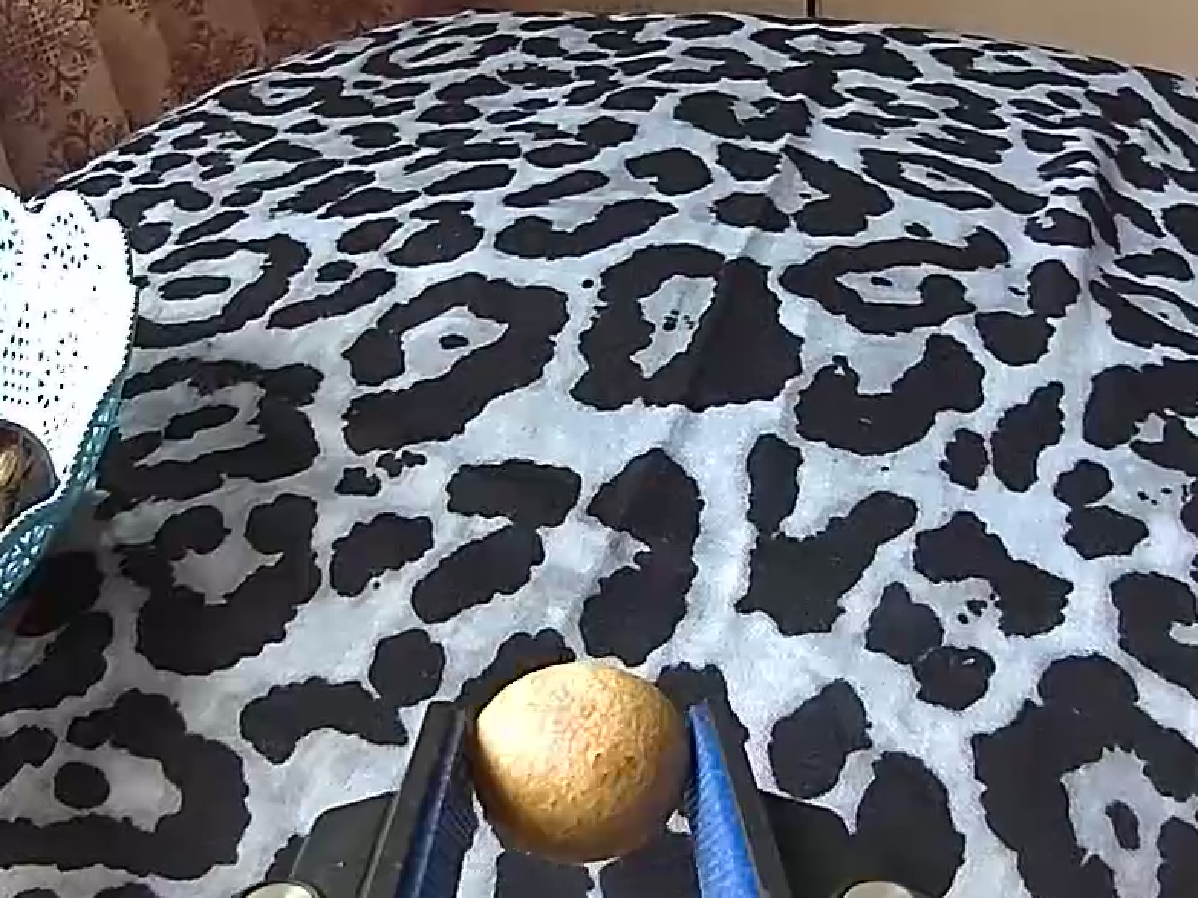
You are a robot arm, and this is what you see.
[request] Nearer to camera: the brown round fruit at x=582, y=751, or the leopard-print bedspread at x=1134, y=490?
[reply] The brown round fruit
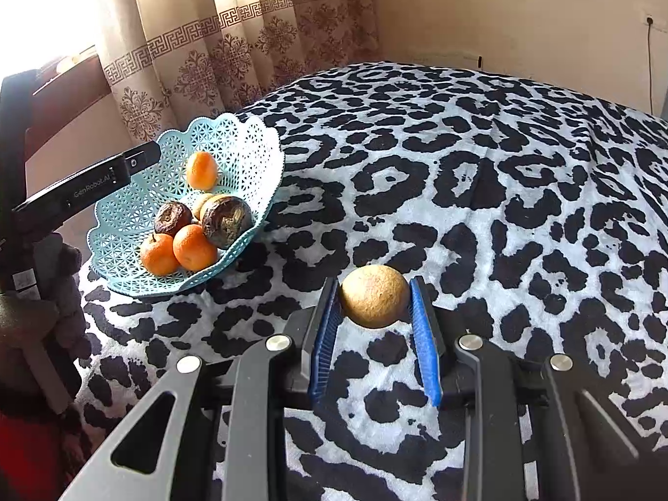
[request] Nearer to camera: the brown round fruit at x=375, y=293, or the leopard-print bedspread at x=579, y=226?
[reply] The brown round fruit
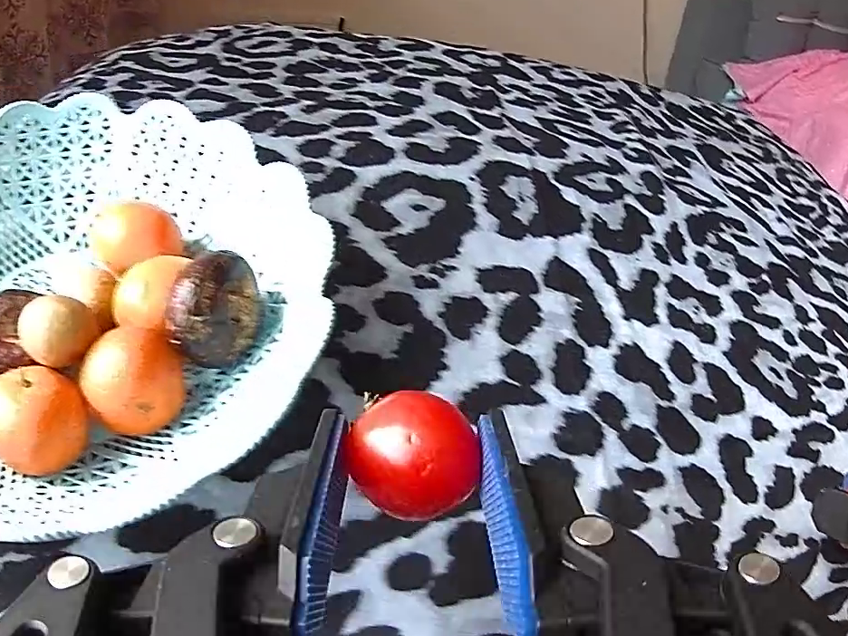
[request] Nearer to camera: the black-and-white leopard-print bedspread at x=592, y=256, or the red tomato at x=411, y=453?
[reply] The red tomato
